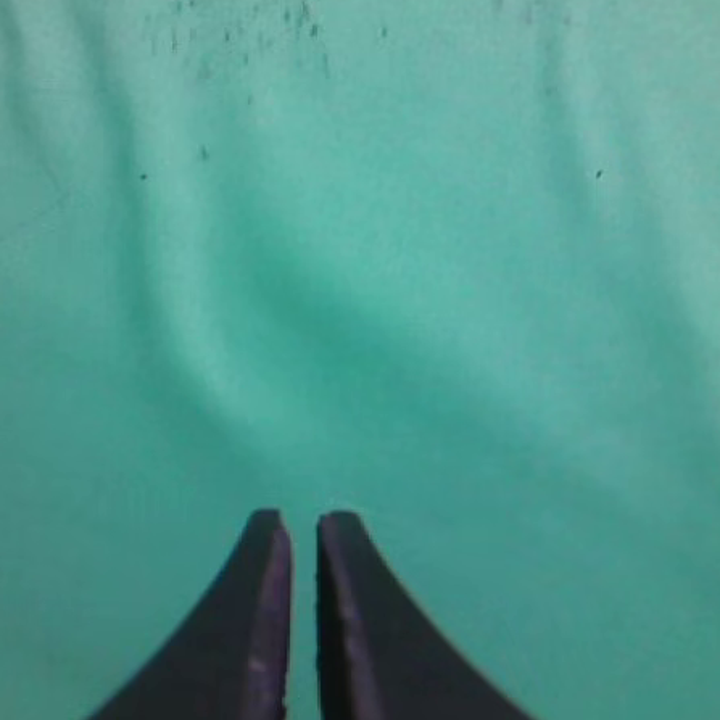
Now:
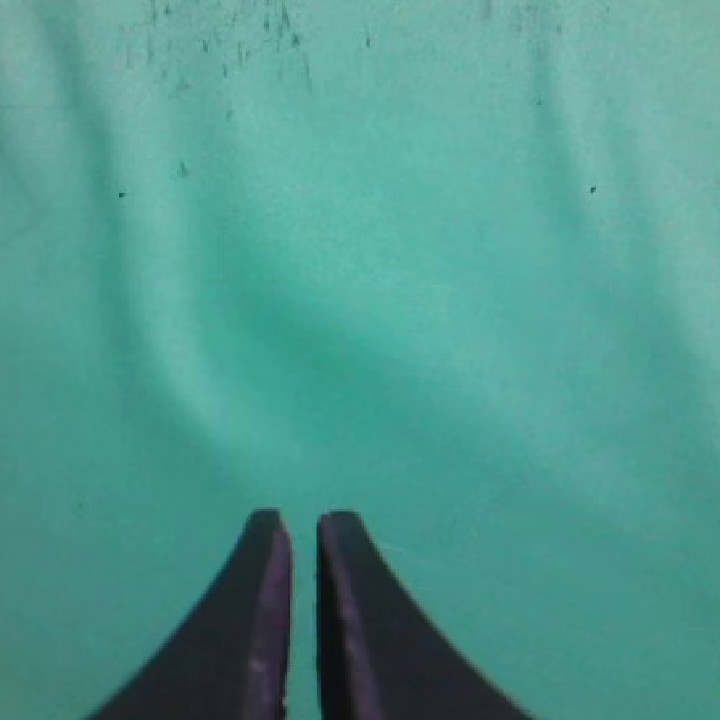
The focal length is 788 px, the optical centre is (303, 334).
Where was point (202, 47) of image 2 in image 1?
[223, 37]
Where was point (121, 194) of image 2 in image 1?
[143, 176]
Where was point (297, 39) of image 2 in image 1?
[315, 29]
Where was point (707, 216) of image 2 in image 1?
[711, 201]
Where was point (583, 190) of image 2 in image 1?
[590, 175]
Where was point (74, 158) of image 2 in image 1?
[99, 142]
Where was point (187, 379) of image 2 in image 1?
[204, 354]
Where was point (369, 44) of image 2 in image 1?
[384, 35]
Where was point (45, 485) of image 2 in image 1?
[65, 456]
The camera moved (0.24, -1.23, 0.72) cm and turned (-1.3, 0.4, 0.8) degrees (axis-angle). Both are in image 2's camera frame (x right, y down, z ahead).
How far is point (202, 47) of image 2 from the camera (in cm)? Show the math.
In image 1: (223, 37)
Lens distortion: small
Corrected for the turn = (223, 37) rotated by (1.3, -0.4, -0.8) degrees = (212, 17)
Parallax in y = 17 - 47 = -30 px
Pixels from centre = 17 - 334 = -317 px
Depth = (focal length · move down - pixels from centre · move ahead) / parallax = (788 · (-1.23) - (-317) · 0.72) / (-30) = (-969.24 - (-228.24)) / (-30) = -741 / (-30) = 24.7 cm
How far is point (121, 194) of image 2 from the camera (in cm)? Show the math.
In image 1: (143, 176)
Lens distortion: small
Corrected for the turn = (143, 176) rotated by (1.3, -0.4, -0.8) degrees = (134, 159)
Parallax in y = 159 - 194 = -35 px
Pixels from centre = 159 - 334 = -175 px
Depth = (focal length · move down - pixels from centre · move ahead) / parallax = (788 · (-1.23) - (-175) · 0.72) / (-35) = (-969.24 - (-126)) / (-35) = -843.24 / (-35) = 24.1 cm
